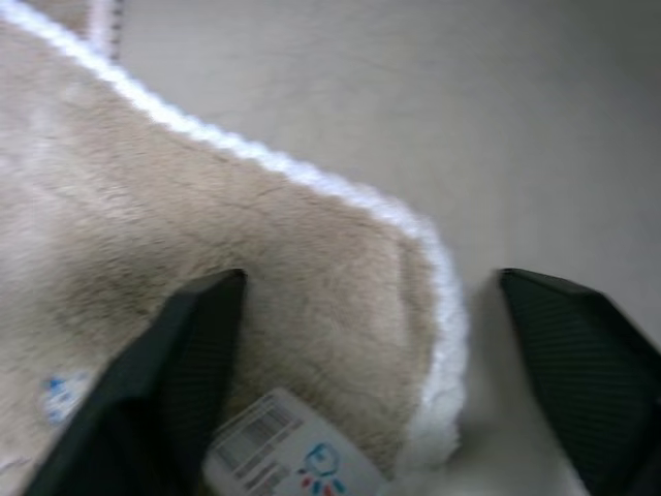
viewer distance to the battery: can't see any battery
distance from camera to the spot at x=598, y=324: 6.9 cm
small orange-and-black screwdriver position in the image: no small orange-and-black screwdriver visible
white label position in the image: x=285, y=459
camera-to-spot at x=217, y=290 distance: 8.1 cm
